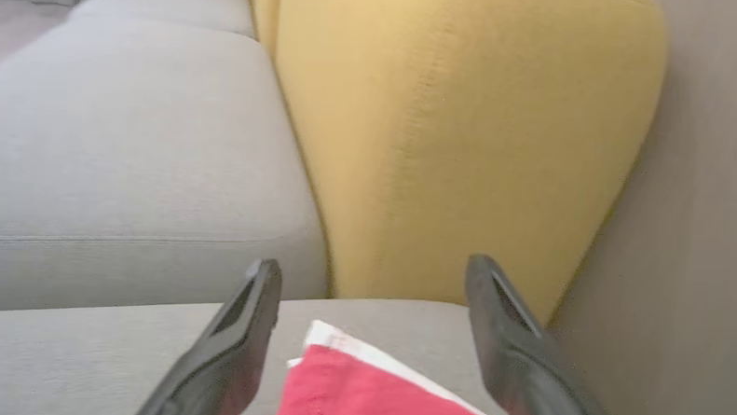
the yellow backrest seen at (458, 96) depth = 0.432 metres
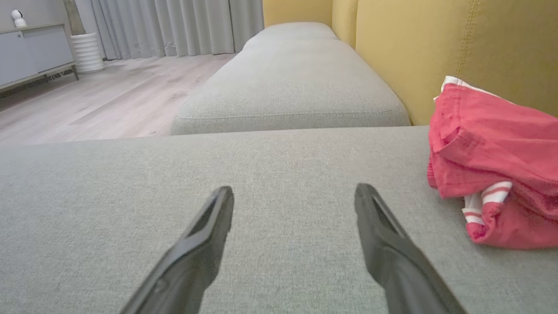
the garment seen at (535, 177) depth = 0.207 metres
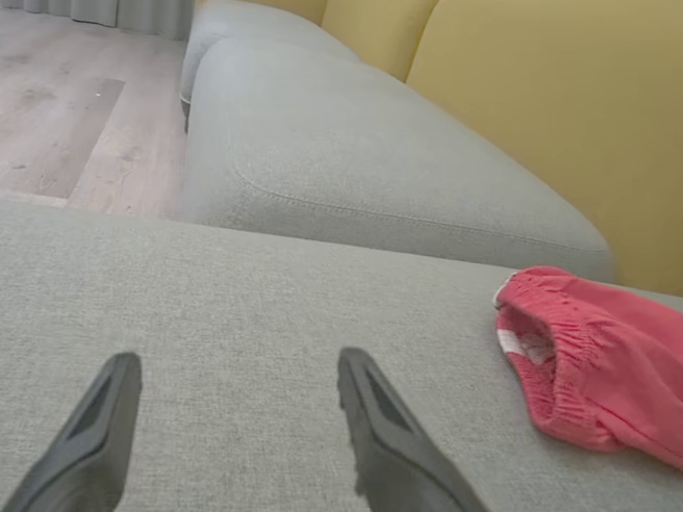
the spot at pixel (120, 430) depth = 0.080 metres
